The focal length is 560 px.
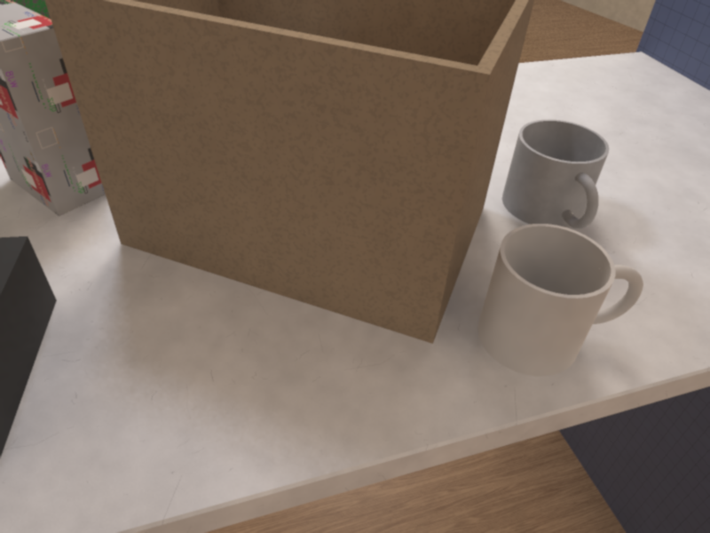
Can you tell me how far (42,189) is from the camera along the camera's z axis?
1.742 feet

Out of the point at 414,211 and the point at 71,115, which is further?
the point at 71,115

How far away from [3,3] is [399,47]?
1.170 ft

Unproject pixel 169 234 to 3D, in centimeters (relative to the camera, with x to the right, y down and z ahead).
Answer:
(-16.1, -2.7, 48.0)

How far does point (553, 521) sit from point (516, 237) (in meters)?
1.024

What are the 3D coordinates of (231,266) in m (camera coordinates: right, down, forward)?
(-0.106, 0.000, 0.475)

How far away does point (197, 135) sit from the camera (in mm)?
397

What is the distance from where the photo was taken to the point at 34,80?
465 mm

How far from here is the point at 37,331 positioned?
420mm

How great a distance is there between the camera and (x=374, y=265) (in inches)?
16.21

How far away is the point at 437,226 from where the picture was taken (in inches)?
14.52

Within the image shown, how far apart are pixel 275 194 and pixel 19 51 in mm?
248

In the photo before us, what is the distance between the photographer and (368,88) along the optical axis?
325 mm

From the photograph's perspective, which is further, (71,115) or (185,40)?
(71,115)

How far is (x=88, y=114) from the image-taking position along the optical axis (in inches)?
16.70

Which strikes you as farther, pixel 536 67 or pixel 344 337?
pixel 536 67

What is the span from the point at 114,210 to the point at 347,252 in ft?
0.723
